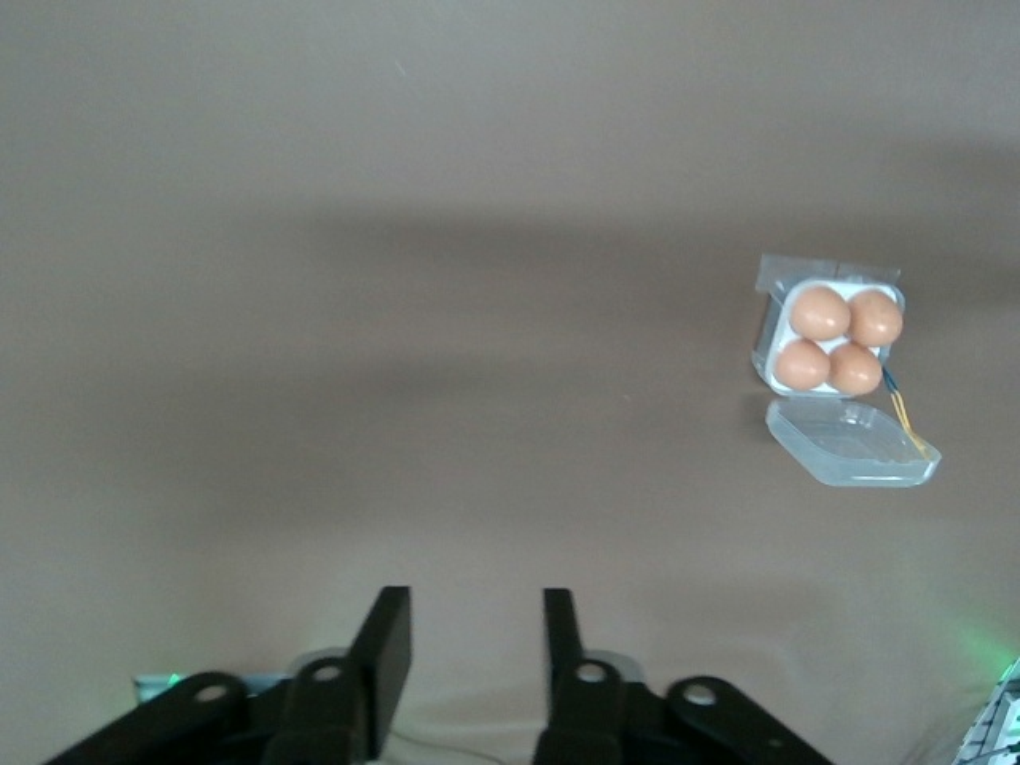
Prompt: How wide is the smooth orange-brown egg at (802,362), so I know how far to open the claw?
Response: Approximately 4.0 cm.

